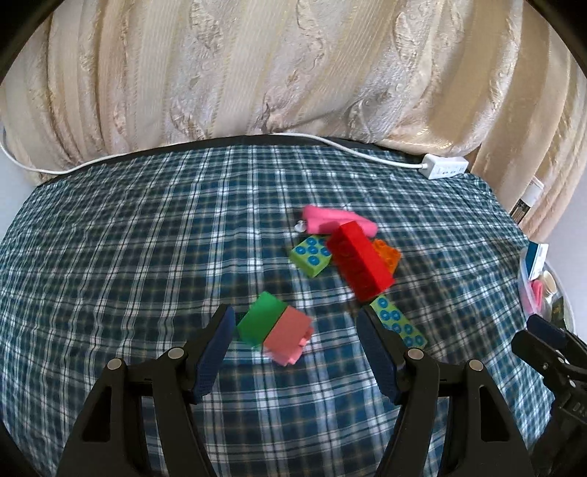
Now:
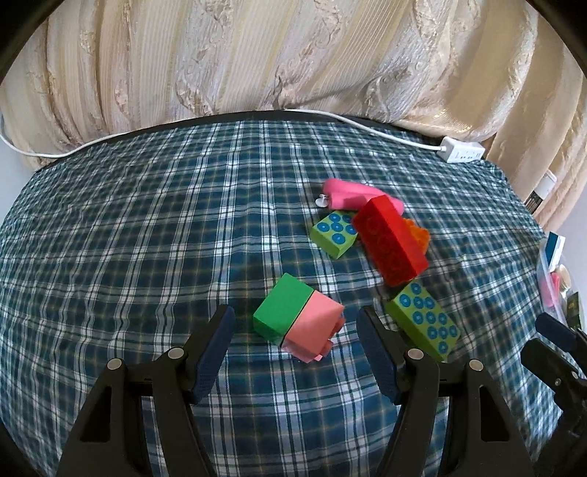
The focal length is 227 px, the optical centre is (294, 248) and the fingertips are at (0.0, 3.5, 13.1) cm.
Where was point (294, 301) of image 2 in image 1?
[271, 314]
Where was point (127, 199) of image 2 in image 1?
[128, 221]
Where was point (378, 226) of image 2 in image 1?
[348, 249]
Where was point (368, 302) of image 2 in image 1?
[339, 315]
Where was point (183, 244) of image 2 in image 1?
[180, 265]
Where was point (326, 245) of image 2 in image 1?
[302, 266]
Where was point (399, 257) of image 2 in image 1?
[366, 276]
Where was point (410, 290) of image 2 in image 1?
[378, 304]
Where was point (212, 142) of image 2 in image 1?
[205, 168]
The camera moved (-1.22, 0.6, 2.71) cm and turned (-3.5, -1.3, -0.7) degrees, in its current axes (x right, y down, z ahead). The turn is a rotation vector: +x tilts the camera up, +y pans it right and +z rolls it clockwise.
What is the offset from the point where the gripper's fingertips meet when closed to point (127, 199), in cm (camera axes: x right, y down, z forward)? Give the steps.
Match in image 1: (128, 221)
Lens distortion: too large to triangulate
Depth by eye: about 19.6 cm
Right of the camera: about -18.5 cm
Down from the camera: about -5.5 cm
From the fingertips = (right, down, depth) - fingertips = (-18.5, -5.5, 19.6) - (0.0, 3.5, 13.1) = (-18.5, -9.0, 6.5) cm
Between the fingers? no
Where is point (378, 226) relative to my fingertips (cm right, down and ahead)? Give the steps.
Match in image 1: (348, 249)
Lens distortion: too large to triangulate
Depth by eye: about 15.3 cm
Right of the camera: about 6.0 cm
Down from the camera: about -1.5 cm
From the fingertips = (right, down, depth) - fingertips = (6.0, -1.5, 15.3) - (0.0, 3.5, 13.1) = (6.0, -5.0, 2.2) cm
Between the fingers? no
